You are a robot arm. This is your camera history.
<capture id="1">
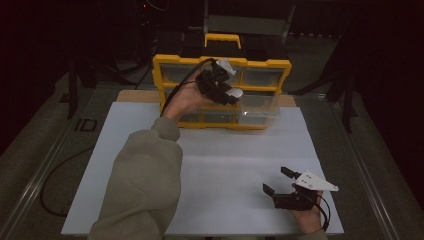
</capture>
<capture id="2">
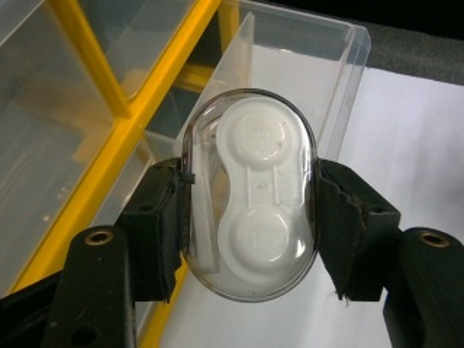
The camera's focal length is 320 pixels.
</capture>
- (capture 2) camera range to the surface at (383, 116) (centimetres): 40.7
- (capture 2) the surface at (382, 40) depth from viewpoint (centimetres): 132.6
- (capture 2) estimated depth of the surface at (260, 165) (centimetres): 8.4
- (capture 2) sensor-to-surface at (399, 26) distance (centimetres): 132.8
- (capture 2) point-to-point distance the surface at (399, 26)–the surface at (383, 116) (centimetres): 117.8
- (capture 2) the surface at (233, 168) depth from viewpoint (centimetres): 8.4
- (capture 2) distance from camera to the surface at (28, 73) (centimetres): 10.1
